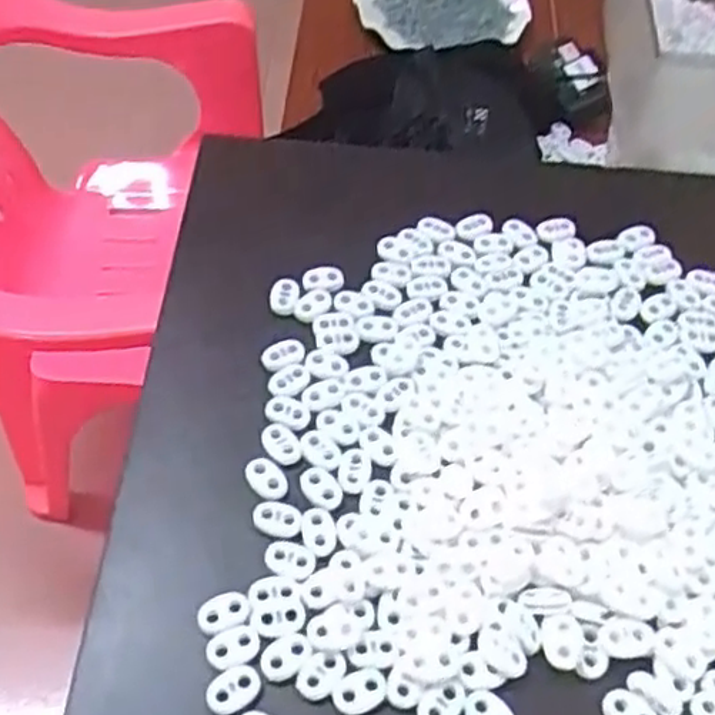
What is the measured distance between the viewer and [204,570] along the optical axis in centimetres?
40.4

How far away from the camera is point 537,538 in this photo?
406mm

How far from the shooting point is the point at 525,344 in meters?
0.478

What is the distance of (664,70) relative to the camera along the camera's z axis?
31.20 inches

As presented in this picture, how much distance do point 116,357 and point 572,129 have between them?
517mm

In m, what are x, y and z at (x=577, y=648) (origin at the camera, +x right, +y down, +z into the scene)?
(0.091, 0.121, 0.389)

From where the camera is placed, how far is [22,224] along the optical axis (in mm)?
1132

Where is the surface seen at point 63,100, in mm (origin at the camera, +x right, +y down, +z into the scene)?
(-387, -338, 1184)

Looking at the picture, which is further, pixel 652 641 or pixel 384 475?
pixel 384 475

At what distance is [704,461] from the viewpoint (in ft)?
1.446

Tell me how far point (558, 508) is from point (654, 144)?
0.536m

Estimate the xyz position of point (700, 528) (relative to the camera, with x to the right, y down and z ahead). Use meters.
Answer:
(0.152, 0.076, 0.416)

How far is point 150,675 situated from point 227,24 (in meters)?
0.916

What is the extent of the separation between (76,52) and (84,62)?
2.6cm

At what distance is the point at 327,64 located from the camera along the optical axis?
101.1cm

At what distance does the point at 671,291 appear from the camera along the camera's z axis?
515 millimetres

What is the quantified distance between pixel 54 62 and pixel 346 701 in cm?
96.5

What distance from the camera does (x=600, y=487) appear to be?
0.418 m

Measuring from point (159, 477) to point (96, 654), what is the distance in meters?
0.089

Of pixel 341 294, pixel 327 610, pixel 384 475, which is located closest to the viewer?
pixel 327 610

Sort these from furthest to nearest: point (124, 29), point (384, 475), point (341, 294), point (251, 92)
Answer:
point (251, 92) → point (124, 29) → point (341, 294) → point (384, 475)

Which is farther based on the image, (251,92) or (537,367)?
(251,92)

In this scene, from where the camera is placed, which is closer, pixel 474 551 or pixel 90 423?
pixel 474 551
